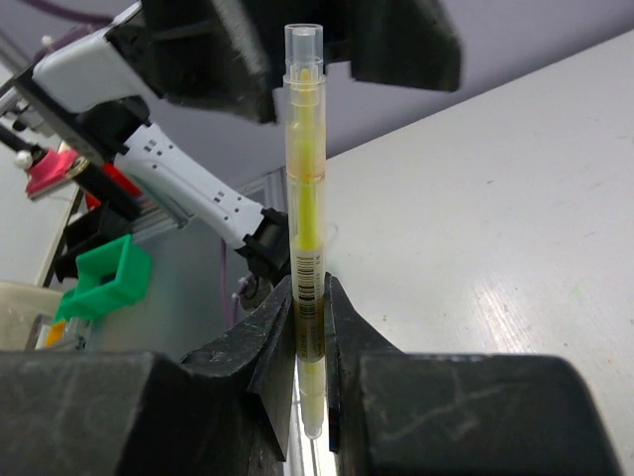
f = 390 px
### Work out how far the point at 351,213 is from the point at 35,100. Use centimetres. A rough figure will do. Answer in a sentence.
In the real scene, the point at 351,213 and the point at 35,100 are separated by 48 centimetres, point to point.

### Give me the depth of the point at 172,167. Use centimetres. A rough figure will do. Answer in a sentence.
Along the camera's viewing axis, the point at 172,167 is 49 centimetres out.

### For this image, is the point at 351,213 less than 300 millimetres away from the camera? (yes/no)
no

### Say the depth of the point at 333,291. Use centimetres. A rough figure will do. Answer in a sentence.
The camera sees the point at 333,291 at a depth of 12 centimetres.

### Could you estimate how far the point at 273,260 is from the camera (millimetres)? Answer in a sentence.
From the lens, the point at 273,260 is about 548 millimetres away.

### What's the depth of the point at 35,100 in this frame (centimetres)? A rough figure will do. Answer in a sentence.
The z-distance from the camera to the point at 35,100 is 40 centimetres.

